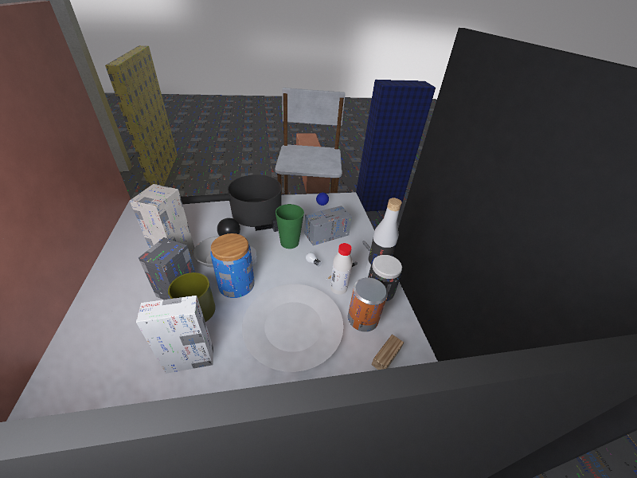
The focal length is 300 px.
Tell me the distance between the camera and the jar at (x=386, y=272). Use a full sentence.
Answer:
The distance between the lens and the jar at (x=386, y=272) is 69.4 cm.
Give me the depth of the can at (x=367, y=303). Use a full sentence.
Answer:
The can at (x=367, y=303) lies at roughly 61.7 cm from the camera.
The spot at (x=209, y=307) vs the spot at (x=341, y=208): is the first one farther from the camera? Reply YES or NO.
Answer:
NO
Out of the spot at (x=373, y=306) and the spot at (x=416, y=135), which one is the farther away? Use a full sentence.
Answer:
Between the spot at (x=373, y=306) and the spot at (x=416, y=135), the one lying at greater depth is the spot at (x=416, y=135).
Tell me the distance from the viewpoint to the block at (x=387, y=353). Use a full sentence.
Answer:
Looking through the camera, the block at (x=387, y=353) is about 61.9 cm away.
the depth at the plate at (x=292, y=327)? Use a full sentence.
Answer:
Looking through the camera, the plate at (x=292, y=327) is about 67.8 cm away.
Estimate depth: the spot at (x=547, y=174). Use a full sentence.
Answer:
From where the picture was taken, the spot at (x=547, y=174) is about 61.1 cm away.
